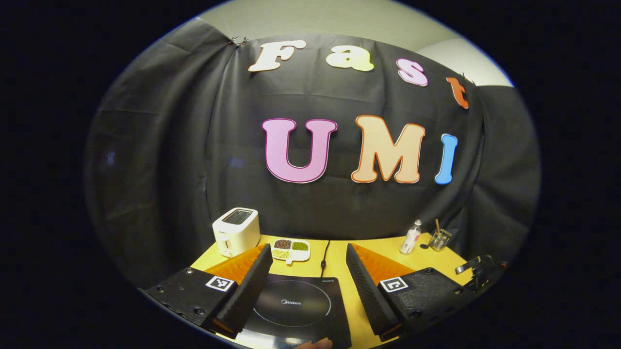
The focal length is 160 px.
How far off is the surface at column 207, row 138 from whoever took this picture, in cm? 59.2 centimeters or so.
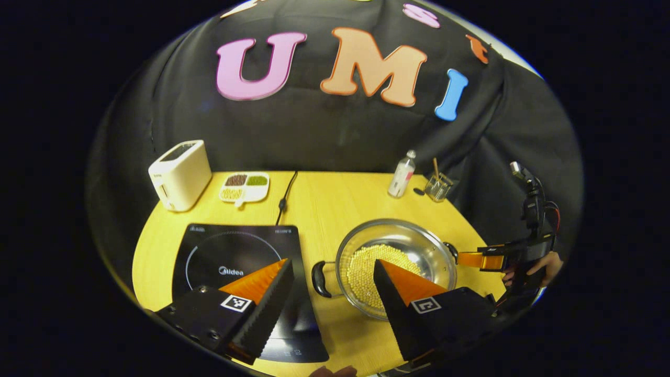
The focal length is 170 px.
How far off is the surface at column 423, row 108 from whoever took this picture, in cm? 48.7 centimeters or so.
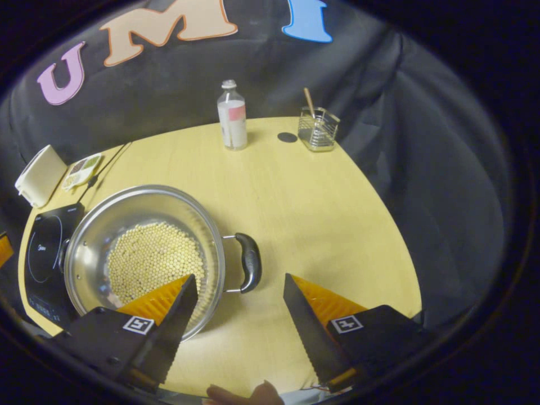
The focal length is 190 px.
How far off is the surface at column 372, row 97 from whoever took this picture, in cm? 49.7 centimeters or so.
